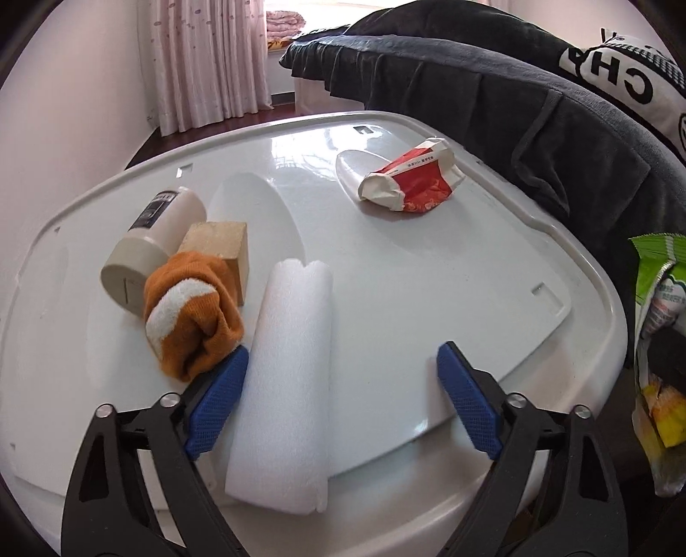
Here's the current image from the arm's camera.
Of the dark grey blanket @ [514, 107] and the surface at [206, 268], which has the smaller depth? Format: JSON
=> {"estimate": "surface at [206, 268]"}
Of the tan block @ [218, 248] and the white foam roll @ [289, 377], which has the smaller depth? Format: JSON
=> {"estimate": "white foam roll"}
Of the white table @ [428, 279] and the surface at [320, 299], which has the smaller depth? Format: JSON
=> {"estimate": "surface at [320, 299]"}
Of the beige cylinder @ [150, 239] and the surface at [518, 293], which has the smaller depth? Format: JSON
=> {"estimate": "beige cylinder @ [150, 239]"}
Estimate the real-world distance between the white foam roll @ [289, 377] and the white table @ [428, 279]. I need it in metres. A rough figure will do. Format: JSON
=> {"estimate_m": 0.10}
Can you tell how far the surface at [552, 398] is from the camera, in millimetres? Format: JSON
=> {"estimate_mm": 99}
